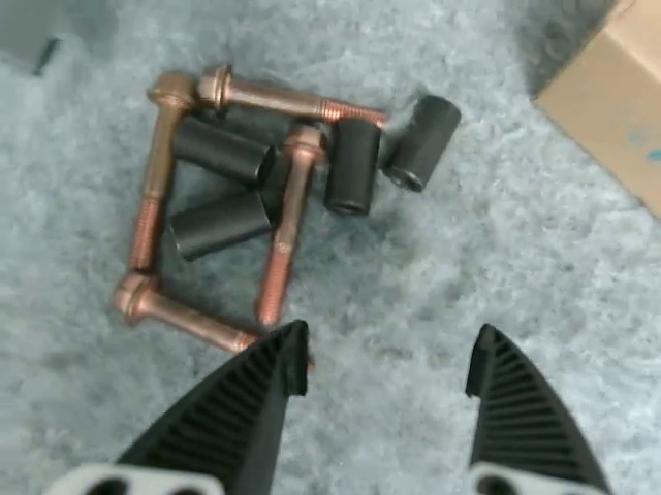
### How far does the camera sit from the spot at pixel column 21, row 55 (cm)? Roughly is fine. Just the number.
19

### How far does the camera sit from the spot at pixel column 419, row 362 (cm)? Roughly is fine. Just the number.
17

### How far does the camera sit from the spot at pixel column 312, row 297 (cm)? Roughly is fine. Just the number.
18

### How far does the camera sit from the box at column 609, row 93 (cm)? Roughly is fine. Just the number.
16

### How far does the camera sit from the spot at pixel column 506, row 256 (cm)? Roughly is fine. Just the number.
18

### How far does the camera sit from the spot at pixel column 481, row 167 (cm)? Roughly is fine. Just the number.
19

